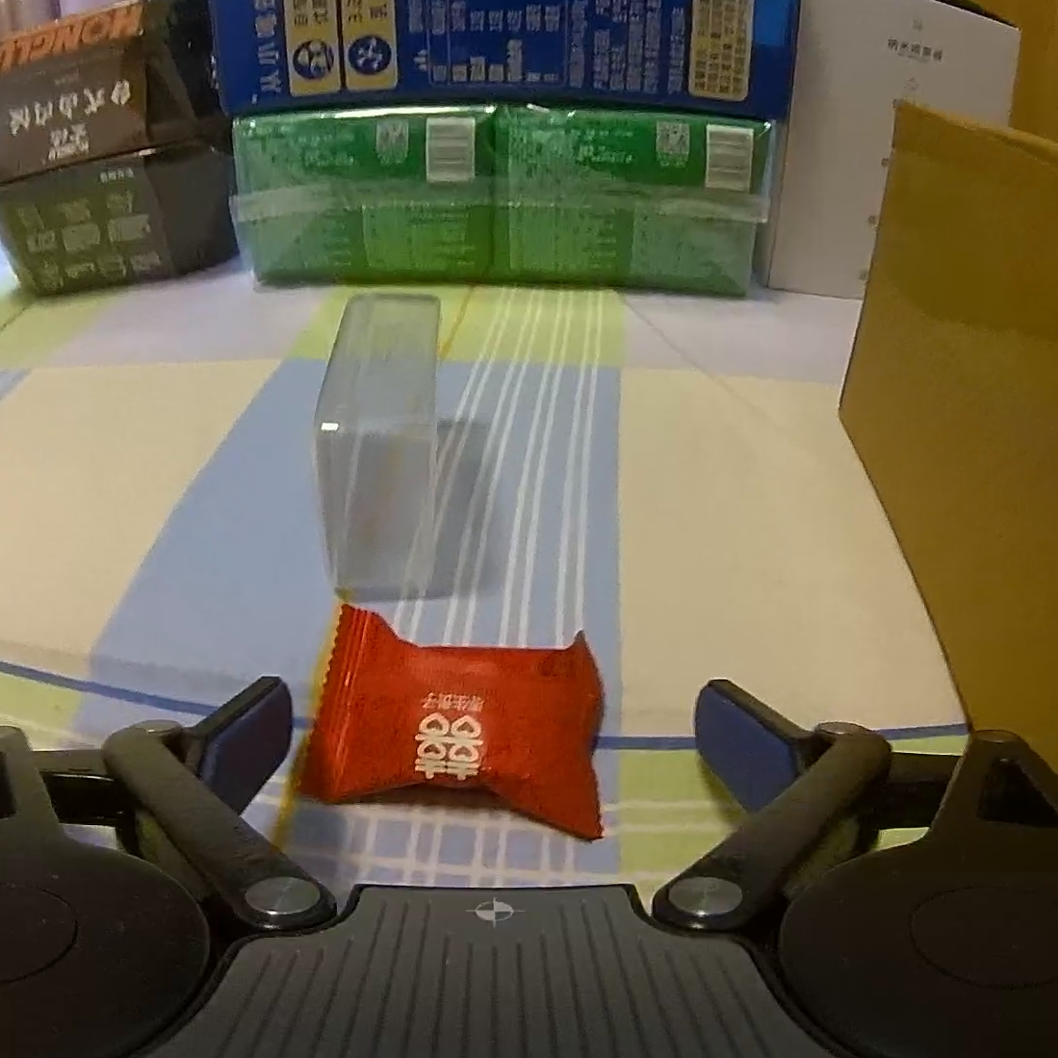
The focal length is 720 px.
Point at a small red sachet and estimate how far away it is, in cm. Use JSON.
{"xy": [503, 721], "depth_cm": 14.4}
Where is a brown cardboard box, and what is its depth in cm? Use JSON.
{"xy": [1053, 395], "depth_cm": 11.8}
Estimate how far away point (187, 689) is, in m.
0.168
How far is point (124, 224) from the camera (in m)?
0.340
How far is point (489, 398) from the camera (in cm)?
26.7
